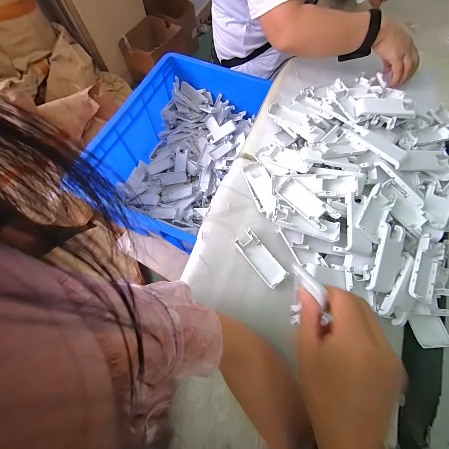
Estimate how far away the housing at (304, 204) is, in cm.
33.2
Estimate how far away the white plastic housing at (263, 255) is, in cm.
34.0
